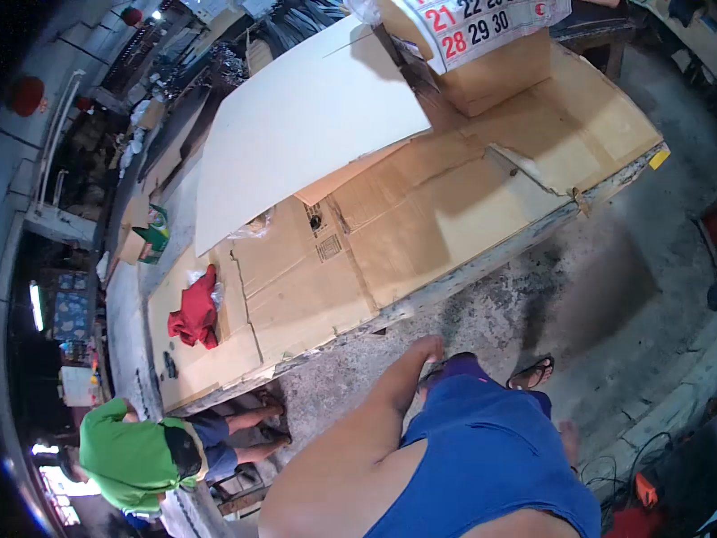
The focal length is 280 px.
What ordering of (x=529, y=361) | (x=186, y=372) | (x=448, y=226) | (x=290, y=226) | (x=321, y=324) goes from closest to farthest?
(x=448, y=226) → (x=321, y=324) → (x=290, y=226) → (x=186, y=372) → (x=529, y=361)

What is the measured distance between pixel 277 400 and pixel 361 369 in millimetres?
669

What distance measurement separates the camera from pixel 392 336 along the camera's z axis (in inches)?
55.36

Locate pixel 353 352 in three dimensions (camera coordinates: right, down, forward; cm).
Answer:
(-3.2, 45.6, 146.9)

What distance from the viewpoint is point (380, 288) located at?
648 mm

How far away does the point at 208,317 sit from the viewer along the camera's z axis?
2.796 feet

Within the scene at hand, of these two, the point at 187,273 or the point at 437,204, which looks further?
the point at 187,273

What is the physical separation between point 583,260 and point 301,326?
1270 mm

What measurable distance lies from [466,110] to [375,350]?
120.0 centimetres

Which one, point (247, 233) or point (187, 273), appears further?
point (187, 273)

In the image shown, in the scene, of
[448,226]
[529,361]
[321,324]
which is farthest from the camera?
[529,361]

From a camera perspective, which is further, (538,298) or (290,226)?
(538,298)

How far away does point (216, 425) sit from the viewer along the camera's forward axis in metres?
1.158

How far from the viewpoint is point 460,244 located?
59.1 cm

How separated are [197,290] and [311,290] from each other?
535 mm

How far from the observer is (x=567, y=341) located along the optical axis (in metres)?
0.980

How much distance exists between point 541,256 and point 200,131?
6.339 feet

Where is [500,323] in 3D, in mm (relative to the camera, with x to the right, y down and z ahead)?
(680, 266, 1184)

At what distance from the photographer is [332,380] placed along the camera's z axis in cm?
148.3

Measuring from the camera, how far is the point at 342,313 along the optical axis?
0.684 meters

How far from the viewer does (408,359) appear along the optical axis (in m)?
0.503

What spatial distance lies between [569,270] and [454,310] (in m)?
0.629

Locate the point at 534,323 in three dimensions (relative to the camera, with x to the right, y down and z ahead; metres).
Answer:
(0.823, 0.257, 1.089)
